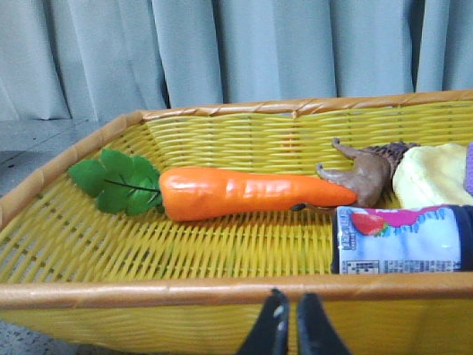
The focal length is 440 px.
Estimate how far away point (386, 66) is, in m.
0.584
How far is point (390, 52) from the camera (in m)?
0.574
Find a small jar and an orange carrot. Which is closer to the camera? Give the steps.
Small jar: at (414, 237), depth ≈ 22.9 cm
Orange carrot: at (249, 192), depth ≈ 31.0 cm
Compare the depths: 22.9 < 31.0
Closer: small jar
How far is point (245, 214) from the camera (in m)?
0.337
